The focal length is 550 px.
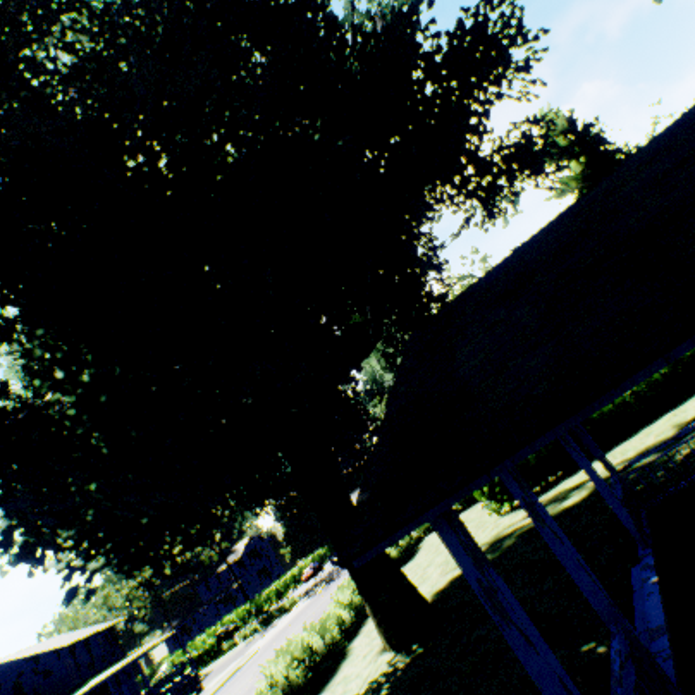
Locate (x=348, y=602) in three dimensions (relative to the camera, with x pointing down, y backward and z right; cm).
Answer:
(1116, -2484, 10)

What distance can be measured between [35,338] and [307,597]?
47.5 m

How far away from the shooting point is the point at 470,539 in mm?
4737

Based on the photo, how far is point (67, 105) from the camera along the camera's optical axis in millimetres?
13570

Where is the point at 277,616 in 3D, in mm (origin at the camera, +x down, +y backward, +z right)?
(25520, -54070, -6511)

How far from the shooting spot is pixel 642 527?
11.7 m

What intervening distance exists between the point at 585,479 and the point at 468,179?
12.4 meters

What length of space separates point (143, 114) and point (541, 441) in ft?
41.4

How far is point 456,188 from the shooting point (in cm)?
2010

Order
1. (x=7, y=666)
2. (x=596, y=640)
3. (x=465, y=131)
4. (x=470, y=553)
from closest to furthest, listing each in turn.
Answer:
1. (x=470, y=553)
2. (x=596, y=640)
3. (x=465, y=131)
4. (x=7, y=666)

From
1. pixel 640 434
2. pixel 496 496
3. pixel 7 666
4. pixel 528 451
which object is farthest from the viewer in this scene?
pixel 7 666

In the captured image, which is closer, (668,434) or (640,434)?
(668,434)

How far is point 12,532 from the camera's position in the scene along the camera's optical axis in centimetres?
1086

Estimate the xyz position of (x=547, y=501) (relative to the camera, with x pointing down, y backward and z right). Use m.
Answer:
(6.00, -21.86, 7.94)

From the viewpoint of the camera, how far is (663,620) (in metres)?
8.02

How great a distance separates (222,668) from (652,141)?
47365mm

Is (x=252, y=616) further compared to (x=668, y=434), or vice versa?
(x=252, y=616)

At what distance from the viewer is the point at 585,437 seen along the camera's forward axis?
13.4 metres

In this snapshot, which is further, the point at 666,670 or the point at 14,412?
the point at 14,412

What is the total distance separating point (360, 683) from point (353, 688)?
23 cm

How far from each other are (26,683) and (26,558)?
41.2 meters

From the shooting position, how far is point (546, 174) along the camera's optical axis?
19568 mm

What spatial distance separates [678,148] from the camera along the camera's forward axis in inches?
269
